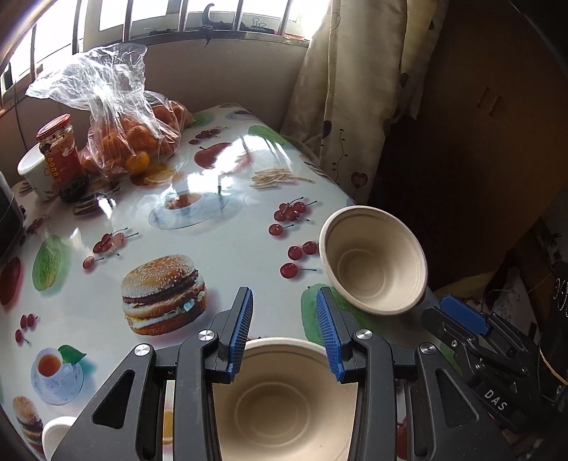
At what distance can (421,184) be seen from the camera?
0.737 m

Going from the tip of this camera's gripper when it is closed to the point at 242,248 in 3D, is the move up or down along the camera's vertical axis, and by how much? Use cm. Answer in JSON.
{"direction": "up", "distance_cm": 2.3}

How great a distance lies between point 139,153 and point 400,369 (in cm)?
38.0

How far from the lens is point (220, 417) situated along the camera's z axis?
0.427ft

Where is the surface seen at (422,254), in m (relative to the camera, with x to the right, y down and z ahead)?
(0.163, 0.019, 0.217)

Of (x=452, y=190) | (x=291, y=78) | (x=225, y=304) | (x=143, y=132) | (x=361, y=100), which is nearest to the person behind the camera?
(x=225, y=304)

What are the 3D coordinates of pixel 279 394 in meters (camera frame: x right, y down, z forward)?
(-0.003, 0.140, 0.158)

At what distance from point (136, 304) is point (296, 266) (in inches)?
7.10

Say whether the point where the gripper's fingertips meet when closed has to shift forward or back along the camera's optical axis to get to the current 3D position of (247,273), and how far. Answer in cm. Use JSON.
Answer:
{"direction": "forward", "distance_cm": 9.9}

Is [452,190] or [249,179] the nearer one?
[249,179]

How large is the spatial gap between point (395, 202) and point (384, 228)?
72.4cm

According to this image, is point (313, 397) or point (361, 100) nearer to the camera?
point (313, 397)

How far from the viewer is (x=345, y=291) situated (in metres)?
0.182

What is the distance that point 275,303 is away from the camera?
8.48 inches

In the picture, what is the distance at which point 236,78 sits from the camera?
469 millimetres

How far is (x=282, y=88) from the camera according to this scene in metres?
0.557

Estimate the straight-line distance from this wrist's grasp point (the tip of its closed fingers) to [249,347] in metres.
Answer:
0.048

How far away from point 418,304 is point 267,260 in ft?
0.666

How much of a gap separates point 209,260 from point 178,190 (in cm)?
12.9

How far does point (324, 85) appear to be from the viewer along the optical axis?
49.3 cm

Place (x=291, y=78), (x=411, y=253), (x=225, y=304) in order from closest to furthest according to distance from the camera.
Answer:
1. (x=225, y=304)
2. (x=411, y=253)
3. (x=291, y=78)

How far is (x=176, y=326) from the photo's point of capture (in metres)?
0.178

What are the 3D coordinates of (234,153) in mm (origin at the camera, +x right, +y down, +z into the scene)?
(-83, -146, 353)

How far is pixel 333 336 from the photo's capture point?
78 millimetres

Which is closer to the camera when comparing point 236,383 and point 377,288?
point 236,383

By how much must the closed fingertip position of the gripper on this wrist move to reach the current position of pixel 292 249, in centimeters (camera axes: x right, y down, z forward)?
(1.2, -2.1, 12.8)

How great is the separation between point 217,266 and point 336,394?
17.2 centimetres
